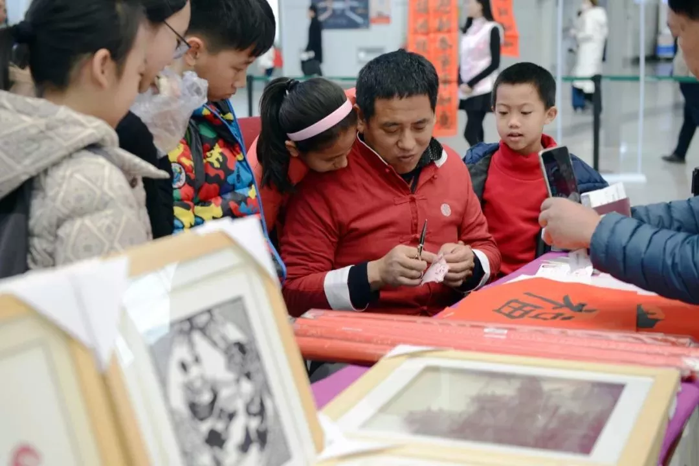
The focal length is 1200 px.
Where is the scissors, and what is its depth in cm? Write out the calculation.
Pixel: (422, 241)
Edges: (418, 260), (426, 219)
Size in the image = √((426 - 418)² + (260 - 219)²) = 42 px
Real size ≈ 8.9 cm
Distance from the camera = focal length · real size / size in the image = 1200 · 8.9 / 42 = 254.3 cm
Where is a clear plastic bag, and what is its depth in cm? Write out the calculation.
Pixel: (171, 107)
Edges: (153, 141), (192, 71)
Size in the image = √((192 - 153)² + (141 - 71)²) = 80 px
Real size ≈ 15.4 cm
Distance from the camera = focal length · real size / size in the image = 1200 · 15.4 / 80 = 231.0 cm
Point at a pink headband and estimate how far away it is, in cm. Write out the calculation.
Pixel: (323, 123)
Edges: (293, 140), (351, 107)
Size in the image = √((351 - 293)² + (140 - 107)²) = 67 px
Real size ≈ 14.7 cm
Distance from the camera = focal length · real size / size in the image = 1200 · 14.7 / 67 = 263.3 cm
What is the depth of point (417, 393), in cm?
174.0
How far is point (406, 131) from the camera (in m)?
2.657
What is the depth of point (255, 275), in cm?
156.5
